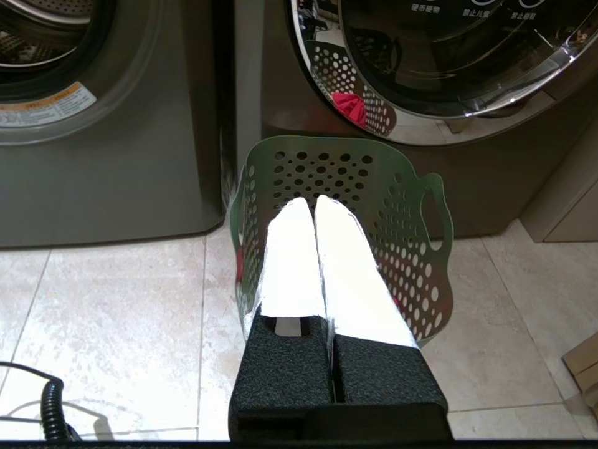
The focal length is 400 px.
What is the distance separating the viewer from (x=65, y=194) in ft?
2.43

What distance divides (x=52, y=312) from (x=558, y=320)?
1032 mm

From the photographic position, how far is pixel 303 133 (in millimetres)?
702

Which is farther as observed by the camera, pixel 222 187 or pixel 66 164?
pixel 222 187

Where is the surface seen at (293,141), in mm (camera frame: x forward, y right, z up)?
(694, -11, 144)

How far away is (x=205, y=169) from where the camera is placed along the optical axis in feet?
2.56

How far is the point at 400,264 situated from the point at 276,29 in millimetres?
411

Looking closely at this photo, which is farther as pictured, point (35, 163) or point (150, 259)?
point (150, 259)

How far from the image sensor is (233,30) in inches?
23.31

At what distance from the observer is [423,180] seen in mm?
623

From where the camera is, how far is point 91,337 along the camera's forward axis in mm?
733

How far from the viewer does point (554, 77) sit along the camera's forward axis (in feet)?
2.15

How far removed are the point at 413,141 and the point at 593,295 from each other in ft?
1.94

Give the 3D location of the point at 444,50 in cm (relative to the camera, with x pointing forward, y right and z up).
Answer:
(62.4, 22.1, 26.6)

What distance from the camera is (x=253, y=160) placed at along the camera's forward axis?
0.67 m

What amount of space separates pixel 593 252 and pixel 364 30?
0.84 metres
